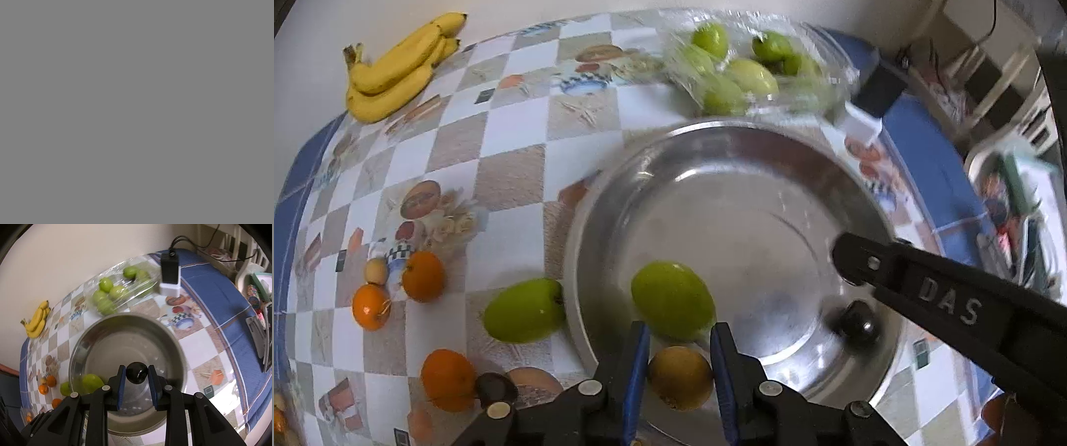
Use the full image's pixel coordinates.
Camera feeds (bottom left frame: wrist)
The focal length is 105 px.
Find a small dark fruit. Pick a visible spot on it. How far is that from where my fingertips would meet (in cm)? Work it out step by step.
Where the fingertips would meet: at (136, 370), depth ≈ 12.9 cm
Small dark fruit: at (137, 375), depth ≈ 11.7 cm
Forward = object depth − fingertip depth = 11.7 − 12.9 = -1.2 cm
Right of the fingertips ≈ 0.1 cm
Down from the fingertips ≈ 0.3 cm
Straight-line distance = √(forward² + right² + down²) = √((-1.2)² + 0.1² + 0.3²) = 1.2 cm
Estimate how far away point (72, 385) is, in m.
0.184
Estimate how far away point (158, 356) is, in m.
0.189
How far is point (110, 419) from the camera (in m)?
0.164
